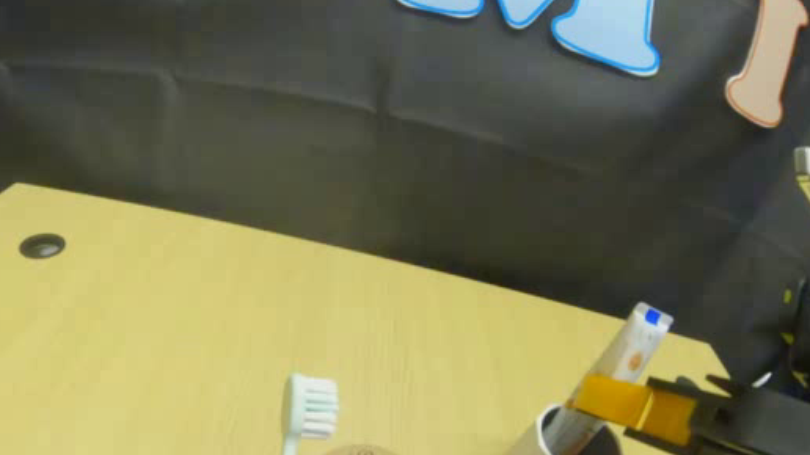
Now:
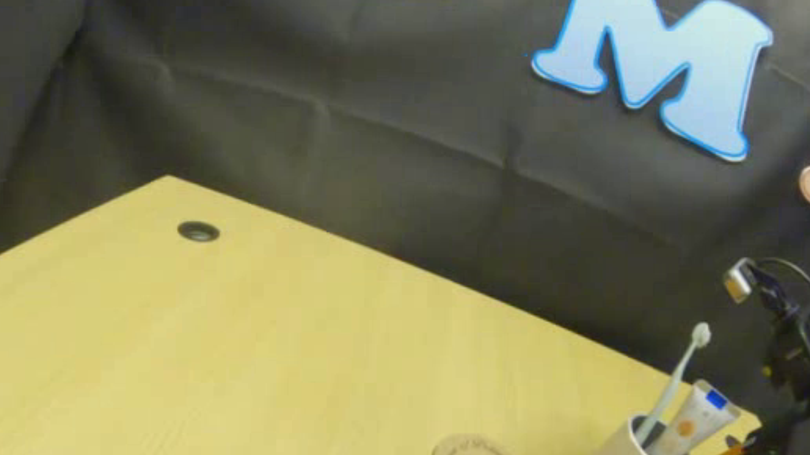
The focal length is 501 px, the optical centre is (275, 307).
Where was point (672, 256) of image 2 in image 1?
[587, 185]
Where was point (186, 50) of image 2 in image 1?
[18, 44]
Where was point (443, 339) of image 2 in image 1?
[322, 325]
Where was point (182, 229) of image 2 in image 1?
[26, 246]
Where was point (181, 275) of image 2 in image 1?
[24, 300]
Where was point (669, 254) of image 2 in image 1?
[583, 184]
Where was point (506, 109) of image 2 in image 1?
[370, 47]
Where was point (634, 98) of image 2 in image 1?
[519, 17]
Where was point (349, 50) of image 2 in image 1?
[185, 12]
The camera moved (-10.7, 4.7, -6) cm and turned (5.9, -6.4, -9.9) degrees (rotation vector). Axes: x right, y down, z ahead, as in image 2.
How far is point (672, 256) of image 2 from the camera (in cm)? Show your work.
In image 1: (587, 185)
Lens distortion: too large to triangulate
Depth: about 66.6 cm
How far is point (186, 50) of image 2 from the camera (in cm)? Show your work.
In image 1: (18, 44)
Lens distortion: too large to triangulate
Depth: about 83.2 cm
